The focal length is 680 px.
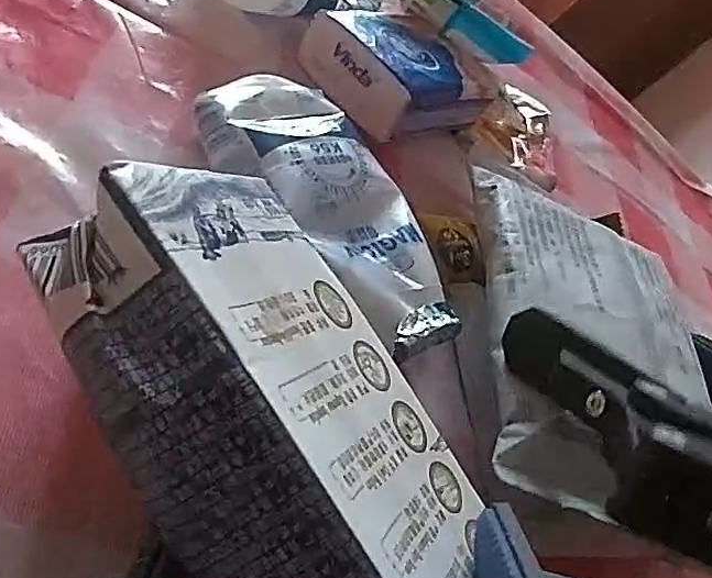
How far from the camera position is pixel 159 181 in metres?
0.102

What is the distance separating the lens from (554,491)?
162 millimetres

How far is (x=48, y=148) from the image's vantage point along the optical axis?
155mm

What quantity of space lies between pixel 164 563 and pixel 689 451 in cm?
9.3

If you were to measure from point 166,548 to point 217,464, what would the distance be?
0.062ft

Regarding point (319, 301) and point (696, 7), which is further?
point (696, 7)

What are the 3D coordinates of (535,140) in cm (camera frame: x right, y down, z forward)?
(8.6, -7.3, 31.4)

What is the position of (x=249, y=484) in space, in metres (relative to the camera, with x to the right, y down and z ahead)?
(-0.015, 0.027, 0.091)

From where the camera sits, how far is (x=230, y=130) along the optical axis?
16.6 centimetres

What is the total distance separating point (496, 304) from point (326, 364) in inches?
3.56

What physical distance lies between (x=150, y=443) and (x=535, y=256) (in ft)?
0.468

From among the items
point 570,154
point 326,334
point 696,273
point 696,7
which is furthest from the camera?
point 696,7

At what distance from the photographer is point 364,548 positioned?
8.9cm

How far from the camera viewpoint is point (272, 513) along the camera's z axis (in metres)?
0.091

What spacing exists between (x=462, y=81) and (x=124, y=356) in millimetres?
197

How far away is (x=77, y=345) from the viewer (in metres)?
0.095

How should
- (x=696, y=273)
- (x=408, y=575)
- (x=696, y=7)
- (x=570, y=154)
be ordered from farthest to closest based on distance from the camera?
1. (x=696, y=7)
2. (x=696, y=273)
3. (x=570, y=154)
4. (x=408, y=575)

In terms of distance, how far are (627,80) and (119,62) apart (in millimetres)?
1675

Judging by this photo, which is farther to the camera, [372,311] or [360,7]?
[360,7]

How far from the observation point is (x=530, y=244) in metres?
0.206

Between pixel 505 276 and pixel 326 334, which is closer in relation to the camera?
pixel 326 334

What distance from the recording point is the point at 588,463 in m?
0.163

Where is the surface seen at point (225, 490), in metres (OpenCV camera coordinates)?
(-0.019, 0.029, 0.092)
